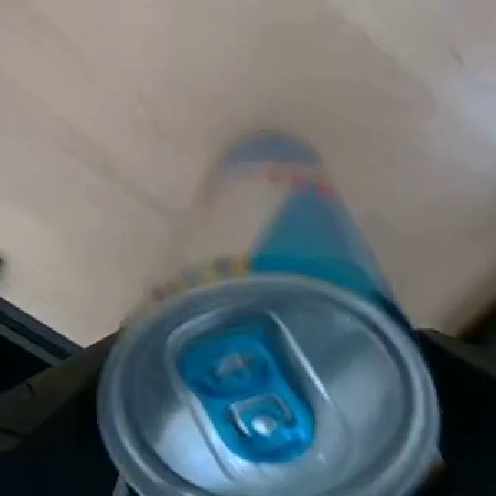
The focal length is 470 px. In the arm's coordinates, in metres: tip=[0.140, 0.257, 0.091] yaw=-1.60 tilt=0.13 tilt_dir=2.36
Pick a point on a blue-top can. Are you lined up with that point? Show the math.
Blue-top can: at (264, 387)
Going straight down, the gripper lands at: (283, 339)
Error right in the image ≈ -0.003 m
Error up in the image ≈ 0.004 m
Image right, in the arm's axes = (cos(yaw), sin(yaw)) = (cos(-1.60), sin(-1.60)) = (-0.029, -1.000)
Image up, in the arm's axes = (-sin(yaw), cos(yaw)) = (1.000, -0.029)
Move = error right * image right + error up * image up = -0.003 * (-0.029, -1.000) + 0.004 * (1.000, -0.029) = (0.004, 0.003) m
Target = tip + move = (0.140, 0.257) + (0.004, 0.003) = (0.144, 0.260) m
Distance to move = sqrt(0.004^2 + 0.003^2) = 0.005 m
Lined up (within 0.02 m)? 0.005 < 0.02, so yes
